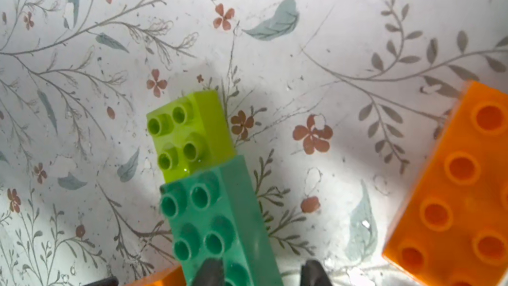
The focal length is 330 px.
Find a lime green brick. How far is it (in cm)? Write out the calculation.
Pixel: (189, 130)
Edge pixels: (154, 147), (226, 122)
Size in pixels = √((226 - 154)² + (147 - 122)²) = 76 px
True size ≈ 3.4 cm
Distance from the camera = focal length × true size / size in pixels = 330 × 3.4 / 76 = 14.8 cm
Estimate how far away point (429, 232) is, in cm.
10.6
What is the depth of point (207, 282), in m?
0.08
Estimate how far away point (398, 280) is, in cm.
13.1
